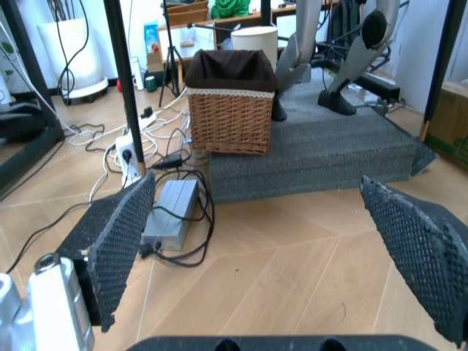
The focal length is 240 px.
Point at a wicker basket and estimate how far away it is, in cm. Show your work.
Pixel: (231, 120)
Edge pixels: (192, 119), (270, 124)
Apparent size = √((270 - 192)² + (124 - 119)²) = 78 px
Actual size ≈ 28.3 cm
Distance = focal length · actual size / apparent size = 240 · 28.3 / 78 = 87.1 cm
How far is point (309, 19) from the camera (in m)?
0.85
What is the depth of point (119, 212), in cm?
8.6
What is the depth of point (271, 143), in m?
0.97
